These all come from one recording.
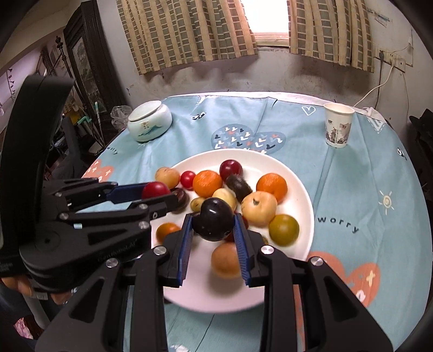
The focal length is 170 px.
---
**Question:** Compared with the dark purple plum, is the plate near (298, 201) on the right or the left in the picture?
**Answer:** right

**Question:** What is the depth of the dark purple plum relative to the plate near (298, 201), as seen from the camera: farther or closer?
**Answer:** closer

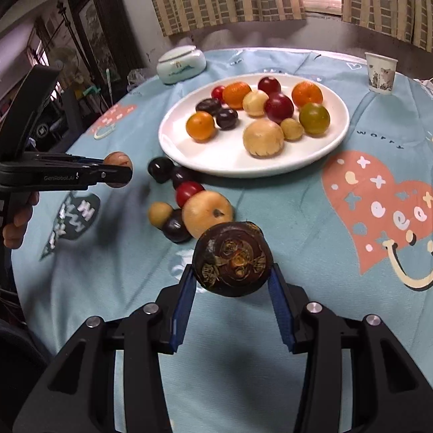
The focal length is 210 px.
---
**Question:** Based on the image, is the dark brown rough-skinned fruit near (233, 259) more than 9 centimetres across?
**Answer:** no

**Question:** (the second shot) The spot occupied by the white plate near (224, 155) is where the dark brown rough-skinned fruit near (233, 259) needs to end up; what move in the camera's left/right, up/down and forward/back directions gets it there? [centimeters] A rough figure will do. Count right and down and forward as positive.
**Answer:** (-1, -9, +13)

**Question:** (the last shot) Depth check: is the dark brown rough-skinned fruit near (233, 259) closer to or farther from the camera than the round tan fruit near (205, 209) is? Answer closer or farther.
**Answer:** closer

